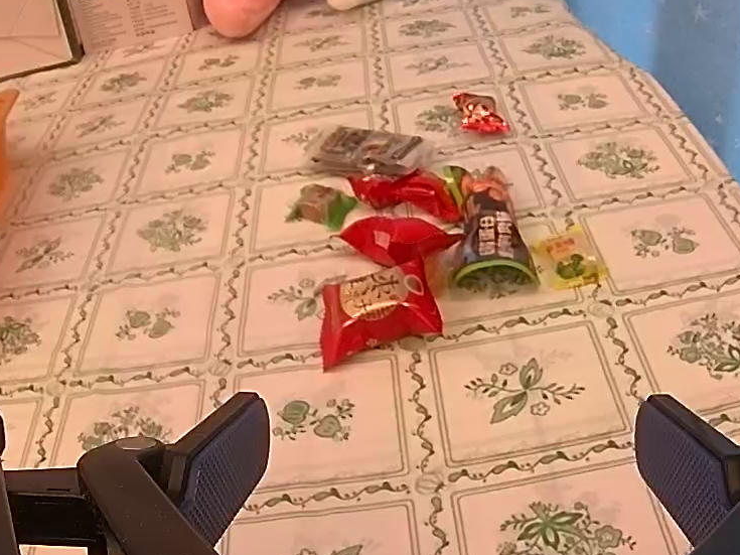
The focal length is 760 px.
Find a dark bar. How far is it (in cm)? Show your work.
Pixel: (368, 150)
Endpoints: (308, 148), (431, 160)
Size in the image = √((431 - 308)² + (160 - 148)²) = 124 px
Real size ≈ 8.8 cm
Distance from the camera = focal length × real size / size in the image = 760 × 8.8 / 124 = 53.9 cm
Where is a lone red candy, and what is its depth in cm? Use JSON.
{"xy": [479, 115], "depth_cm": 53.7}
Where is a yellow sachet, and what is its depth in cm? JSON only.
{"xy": [570, 263], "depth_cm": 40.8}
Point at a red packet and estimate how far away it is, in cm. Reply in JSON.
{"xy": [379, 308], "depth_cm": 36.8}
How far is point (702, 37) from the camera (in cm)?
101.1
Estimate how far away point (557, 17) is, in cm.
68.6
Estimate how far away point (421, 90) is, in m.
0.600
